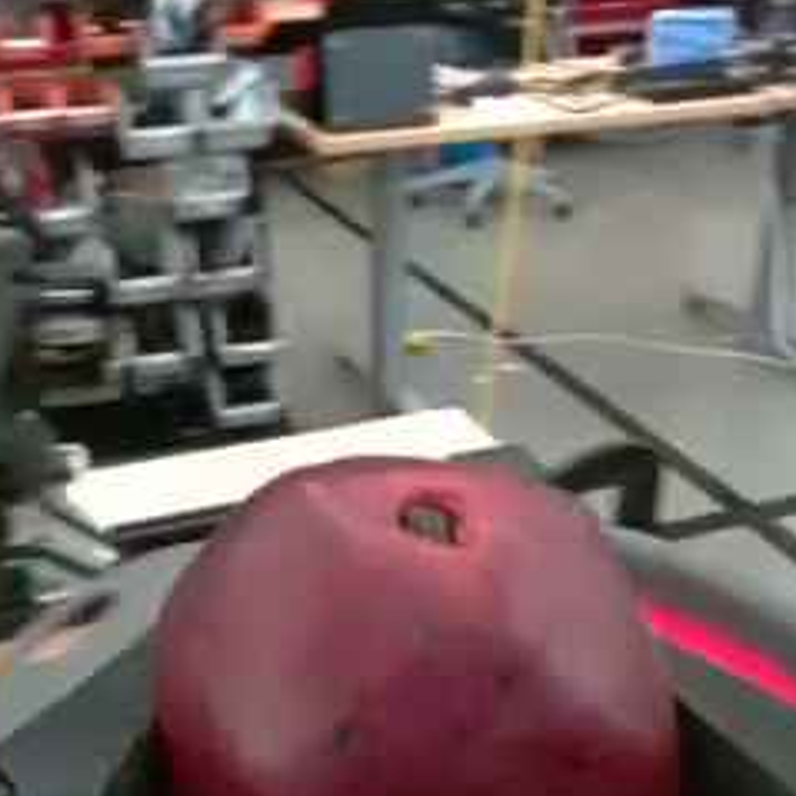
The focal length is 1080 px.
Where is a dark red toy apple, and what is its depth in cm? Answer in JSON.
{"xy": [417, 691], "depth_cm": 7.2}
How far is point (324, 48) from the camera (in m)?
2.048
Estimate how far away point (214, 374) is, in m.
2.274
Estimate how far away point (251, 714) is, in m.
0.075
